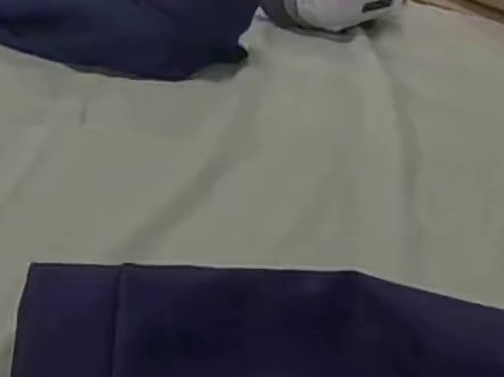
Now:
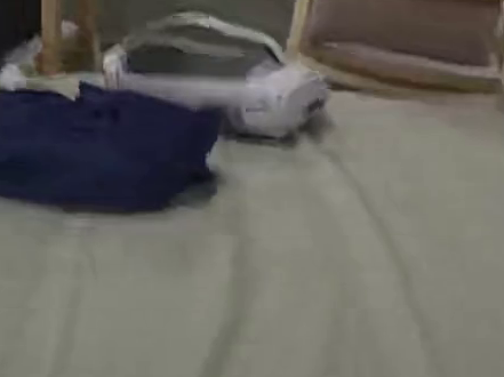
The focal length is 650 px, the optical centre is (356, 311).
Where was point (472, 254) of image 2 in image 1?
[502, 166]
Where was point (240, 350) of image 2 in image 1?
[197, 210]
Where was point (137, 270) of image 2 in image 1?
[128, 125]
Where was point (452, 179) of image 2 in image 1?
out of view
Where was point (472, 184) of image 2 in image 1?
out of view
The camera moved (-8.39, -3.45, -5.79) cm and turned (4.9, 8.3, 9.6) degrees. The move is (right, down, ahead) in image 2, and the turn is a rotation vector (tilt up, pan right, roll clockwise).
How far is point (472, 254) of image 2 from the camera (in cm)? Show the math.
Match in image 1: (502, 166)
Lens distortion: small
Without the rotation = (502, 166) rotated by (-4.9, -8.3, -9.6) degrees = (384, 212)
Disparity in x = 384 - 472 = -88 px
Pixels from centre = 384 - 356 = 28 px
Depth = (focal length * move right - pixels from centre * move ahead) / disparity = (650 * (-8.39) - 28 * (-5.79)) / (-88) = (-5453.5 - (-162.12)) / (-88) = -5291.38 / (-88) = 60.1 cm
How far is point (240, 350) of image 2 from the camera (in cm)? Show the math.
Match in image 1: (197, 210)
Lens distortion: small
Without the rotation = (197, 210) rotated by (-4.9, -8.3, -9.6) degrees = (84, 300)
Disparity in x = 84 - 240 = -156 px
Pixels from centre = 84 - 356 = -272 px
Depth = (focal length * move right - pixels from centre * move ahead) / disparity = (650 * (-8.39) - (-272) * (-5.79)) / (-156) = (-5453.5 - 1574.88) / (-156) = -7028.38 / (-156) = 45.1 cm
